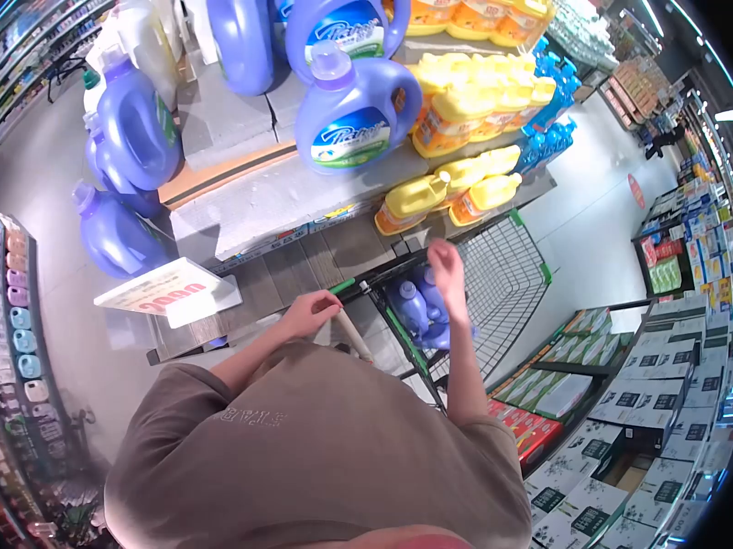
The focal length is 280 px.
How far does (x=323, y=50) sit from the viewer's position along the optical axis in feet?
0.897

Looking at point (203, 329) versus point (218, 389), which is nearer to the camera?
point (218, 389)

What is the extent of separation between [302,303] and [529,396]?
131.9 cm

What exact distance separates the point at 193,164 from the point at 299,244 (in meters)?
0.348

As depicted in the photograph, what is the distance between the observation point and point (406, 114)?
1.525ft

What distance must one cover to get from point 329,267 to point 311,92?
0.450 meters

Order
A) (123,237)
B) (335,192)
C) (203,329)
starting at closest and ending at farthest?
(123,237) → (335,192) → (203,329)

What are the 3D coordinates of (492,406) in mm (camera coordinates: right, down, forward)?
(711, 729, 1334)

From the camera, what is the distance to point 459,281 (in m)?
0.502

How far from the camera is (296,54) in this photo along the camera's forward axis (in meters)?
0.343

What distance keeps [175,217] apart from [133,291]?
18.9 centimetres

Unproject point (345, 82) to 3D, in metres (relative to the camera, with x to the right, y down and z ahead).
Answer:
(-0.024, -0.267, 0.326)

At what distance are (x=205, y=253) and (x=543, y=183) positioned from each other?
116.6 cm

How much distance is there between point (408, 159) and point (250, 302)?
0.511 metres

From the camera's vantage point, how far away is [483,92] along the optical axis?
16.99 inches

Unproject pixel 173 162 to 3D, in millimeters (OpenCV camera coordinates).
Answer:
(-368, -218, 420)

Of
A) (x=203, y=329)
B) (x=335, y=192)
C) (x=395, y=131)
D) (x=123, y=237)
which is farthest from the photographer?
(x=203, y=329)

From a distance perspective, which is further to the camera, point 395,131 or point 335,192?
point 335,192

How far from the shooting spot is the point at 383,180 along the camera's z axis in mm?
567

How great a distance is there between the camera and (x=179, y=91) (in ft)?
1.477

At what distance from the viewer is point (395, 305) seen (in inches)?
40.46

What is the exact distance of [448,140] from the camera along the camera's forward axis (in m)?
0.534

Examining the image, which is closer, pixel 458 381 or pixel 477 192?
pixel 458 381
